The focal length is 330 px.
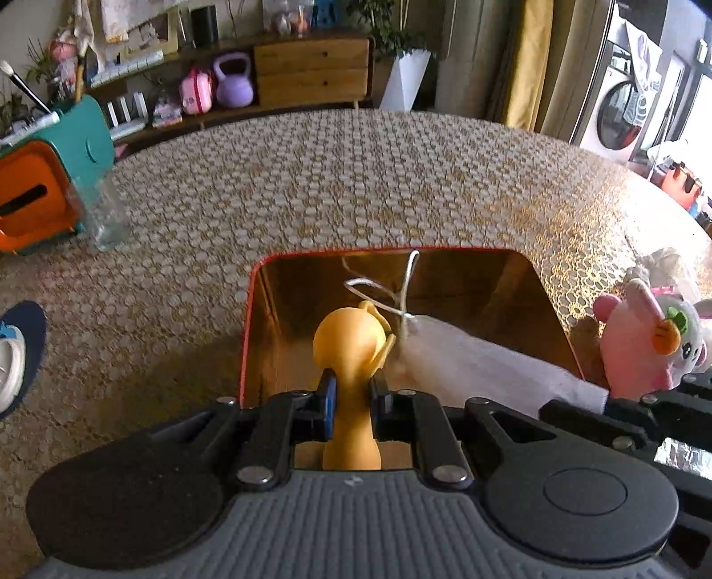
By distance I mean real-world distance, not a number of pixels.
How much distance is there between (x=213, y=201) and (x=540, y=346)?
0.33 meters

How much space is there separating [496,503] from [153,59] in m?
1.75

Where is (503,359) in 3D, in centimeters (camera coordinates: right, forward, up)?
(7.3, 14.8, -3.1)

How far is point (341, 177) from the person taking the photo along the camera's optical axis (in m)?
0.35

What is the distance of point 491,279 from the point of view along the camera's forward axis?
0.721 feet

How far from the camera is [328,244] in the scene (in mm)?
288

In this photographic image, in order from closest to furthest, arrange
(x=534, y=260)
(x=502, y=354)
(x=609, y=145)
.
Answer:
(x=502, y=354) < (x=534, y=260) < (x=609, y=145)

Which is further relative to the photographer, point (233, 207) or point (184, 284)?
point (233, 207)

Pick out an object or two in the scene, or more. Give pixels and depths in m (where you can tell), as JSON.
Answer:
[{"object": "mask", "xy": [481, 370], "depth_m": 0.153}, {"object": "white lid", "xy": [18, 352]}, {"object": "red box", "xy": [249, 321], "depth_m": 0.166}, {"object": "clear glass", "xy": [105, 214]}, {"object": "round table", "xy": [356, 178], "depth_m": 0.353}, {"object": "yellow rubber duck", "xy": [352, 343], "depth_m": 0.145}]

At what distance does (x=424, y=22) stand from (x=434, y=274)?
1.64m

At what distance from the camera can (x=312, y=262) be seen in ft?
0.65

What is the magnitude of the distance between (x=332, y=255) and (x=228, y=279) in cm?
11.2

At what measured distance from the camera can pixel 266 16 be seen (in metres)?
1.09

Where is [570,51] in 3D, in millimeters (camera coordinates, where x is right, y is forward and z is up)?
(959, 923, 1078)

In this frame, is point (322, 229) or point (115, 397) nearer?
point (115, 397)

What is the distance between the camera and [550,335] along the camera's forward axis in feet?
0.58

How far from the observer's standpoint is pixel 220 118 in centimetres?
131.9

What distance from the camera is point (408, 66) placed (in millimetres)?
1242
